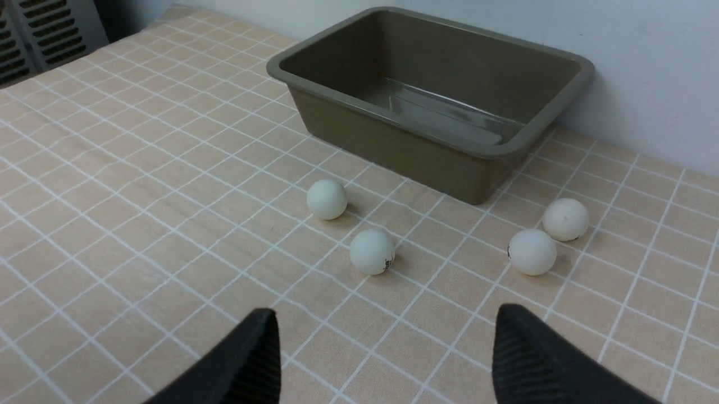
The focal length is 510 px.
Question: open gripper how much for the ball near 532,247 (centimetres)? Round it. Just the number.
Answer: 4

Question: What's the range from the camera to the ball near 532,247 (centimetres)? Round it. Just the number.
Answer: 42

